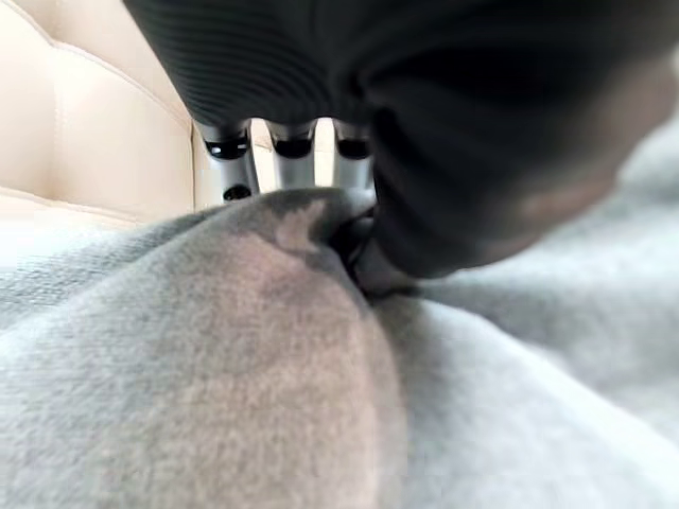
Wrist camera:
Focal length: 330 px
Measured in 3D, the distance from the spot at pixel (400, 438) to the spot at pixel (189, 469) is 0.042 metres.
Measured in 3D, the distance from the spot at pixel (188, 456) to the spot at pixel (90, 97) is 0.519 metres.
Measured in 3D, the distance from the spot at pixel (211, 89) to the spot at pixel (17, 160) is 0.417 metres.
Seen from the camera, the spot at pixel (90, 97) lies at a depth of 0.411 metres.
In this image, the depth of the spot at pixel (188, 456) is roughly 0.062 metres.
Measured from the camera, the farther of the spot at pixel (17, 160) and the spot at pixel (400, 438) is the spot at pixel (17, 160).
From the look of it, the spot at pixel (211, 89) is 0.075 metres from the camera.
